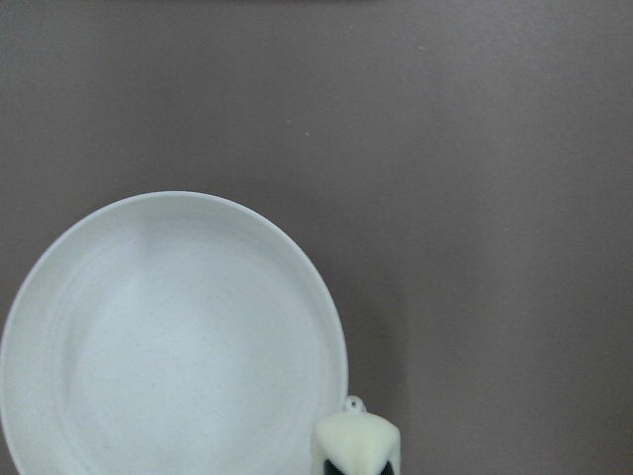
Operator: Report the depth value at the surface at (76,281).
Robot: approx. 0.275 metres
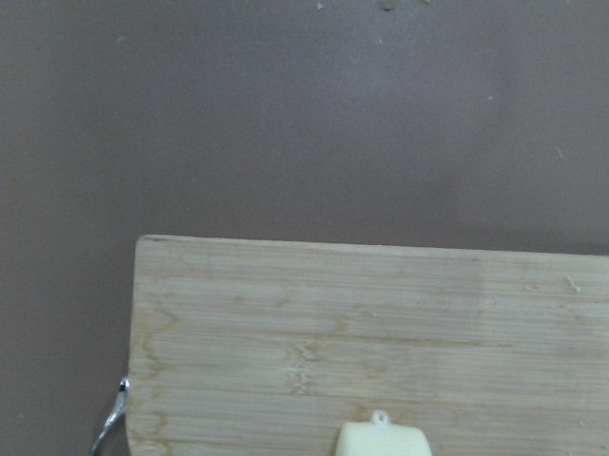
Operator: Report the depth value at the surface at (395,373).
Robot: approx. 0.180 metres
